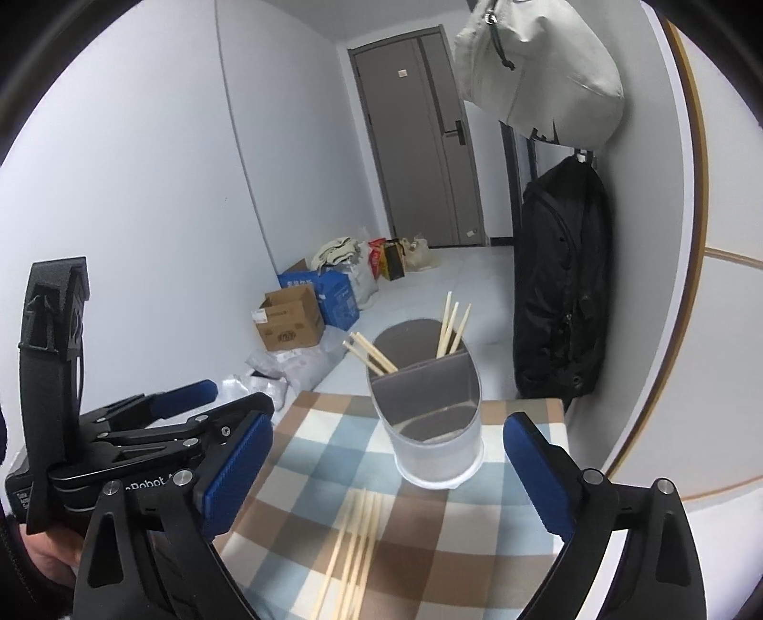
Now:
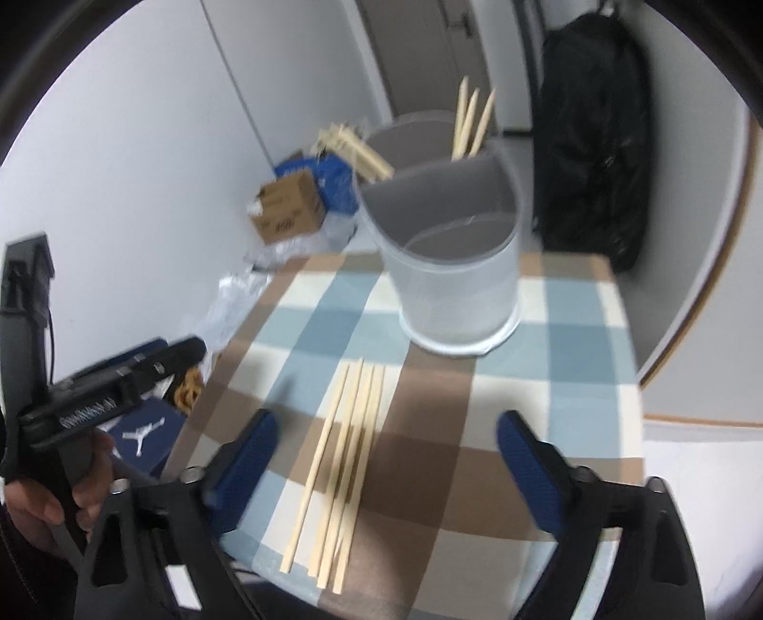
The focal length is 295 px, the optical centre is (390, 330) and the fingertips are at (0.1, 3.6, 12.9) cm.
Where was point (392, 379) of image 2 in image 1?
[388, 505]
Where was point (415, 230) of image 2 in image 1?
[407, 417]
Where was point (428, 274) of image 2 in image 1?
[415, 447]
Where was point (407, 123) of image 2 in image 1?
[405, 321]
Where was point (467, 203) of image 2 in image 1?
[445, 393]
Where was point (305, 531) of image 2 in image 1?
[326, 603]
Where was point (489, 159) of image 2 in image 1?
[465, 356]
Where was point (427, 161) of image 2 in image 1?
[418, 361]
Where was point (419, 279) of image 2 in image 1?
[409, 449]
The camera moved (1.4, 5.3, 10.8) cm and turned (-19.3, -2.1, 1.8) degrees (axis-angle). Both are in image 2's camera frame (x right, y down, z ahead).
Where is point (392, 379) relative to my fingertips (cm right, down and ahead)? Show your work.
In image 1: (388, 505)
Lens distortion: too large to triangulate
Estimated depth ≈ 25.2 cm
Right of the camera = (x − centre x) × depth / focal length = (392 − 390) × 25.2 / 295 = 0.2 cm
Down from the camera = (y − centre y) × depth / focal length = (379 − 330) × 25.2 / 295 = 4.2 cm
From the fingertips = (right, down, depth) − fingertips = (0.2, 4.2, 25.2) − (0.1, 3.6, 12.9) = (0.1, 0.6, 12.3) cm
Between the fingers? no
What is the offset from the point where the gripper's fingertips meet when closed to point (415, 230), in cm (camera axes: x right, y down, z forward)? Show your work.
In image 1: (407, 417)
Lens distortion: too large to triangulate
Estimated depth ≈ 21.4 cm
Right of the camera ≈ 1.9 cm
Down from the camera ≈ -7.6 cm
From the fingertips = (right, down, depth) − fingertips = (1.9, -7.6, 21.4) − (0.1, 3.6, 12.9) = (1.8, -11.2, 8.5) cm
Between the fingers? no
